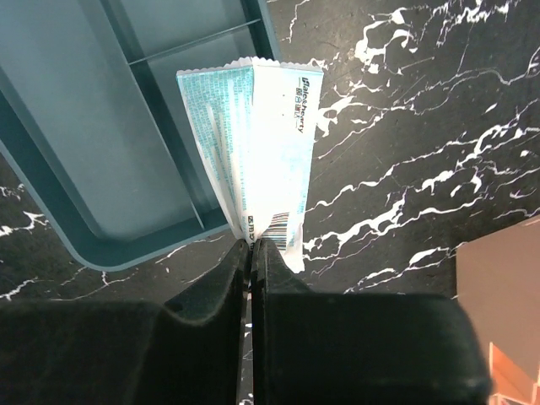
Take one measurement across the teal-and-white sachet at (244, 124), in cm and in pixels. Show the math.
Physical size ≈ 7.3 cm
Endpoints: (233, 232), (251, 57)
Size in the image = √((251 - 233)² + (232 - 57)²) = 176 px
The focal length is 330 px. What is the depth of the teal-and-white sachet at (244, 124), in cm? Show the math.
Depth = focal length · physical size / size in the image = 330 · 7.3 / 176 = 13.7 cm
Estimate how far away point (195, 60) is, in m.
0.199
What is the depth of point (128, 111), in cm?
20.1
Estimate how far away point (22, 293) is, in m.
0.230
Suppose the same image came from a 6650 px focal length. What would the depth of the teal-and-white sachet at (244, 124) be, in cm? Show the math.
Depth = focal length · physical size / size in the image = 6650 · 7.3 / 176 = 275.8 cm
